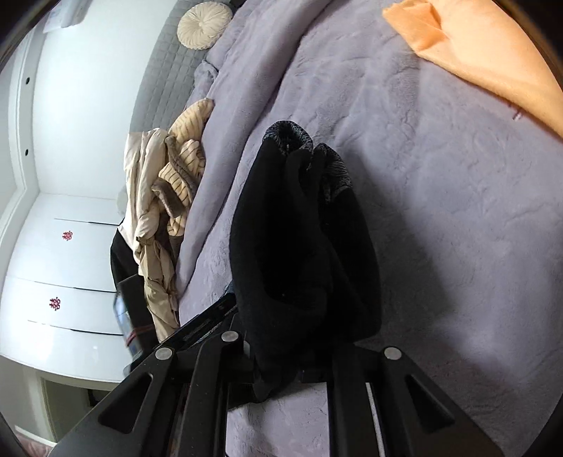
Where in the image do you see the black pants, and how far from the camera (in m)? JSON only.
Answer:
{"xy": [298, 238], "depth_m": 0.090}

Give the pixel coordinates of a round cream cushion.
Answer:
[204, 23]

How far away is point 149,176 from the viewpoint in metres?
0.520

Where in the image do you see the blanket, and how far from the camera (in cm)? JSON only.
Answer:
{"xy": [440, 211], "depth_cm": 9.2}

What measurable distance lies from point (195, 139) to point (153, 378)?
0.625m

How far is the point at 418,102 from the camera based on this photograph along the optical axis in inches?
3.75

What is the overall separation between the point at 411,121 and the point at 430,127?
0.014 m

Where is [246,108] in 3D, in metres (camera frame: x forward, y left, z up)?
(0.247, 0.042, 0.175)

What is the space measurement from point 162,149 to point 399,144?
63.0 cm

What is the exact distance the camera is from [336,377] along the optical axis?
0.058m

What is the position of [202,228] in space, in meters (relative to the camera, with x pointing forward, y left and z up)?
(0.424, 0.154, 0.024)

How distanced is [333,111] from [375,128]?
0.048 meters

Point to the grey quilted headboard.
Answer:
[162, 70]

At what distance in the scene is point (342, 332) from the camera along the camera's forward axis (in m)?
0.085

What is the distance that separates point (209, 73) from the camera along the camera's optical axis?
2.817 feet

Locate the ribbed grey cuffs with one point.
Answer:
(291, 135)

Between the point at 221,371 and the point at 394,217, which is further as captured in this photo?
the point at 394,217

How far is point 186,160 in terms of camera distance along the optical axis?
50.4 cm

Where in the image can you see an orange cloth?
(485, 49)

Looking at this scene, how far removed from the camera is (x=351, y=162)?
0.145m

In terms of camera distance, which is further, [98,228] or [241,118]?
[98,228]

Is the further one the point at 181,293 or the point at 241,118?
the point at 181,293

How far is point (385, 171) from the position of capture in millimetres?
123
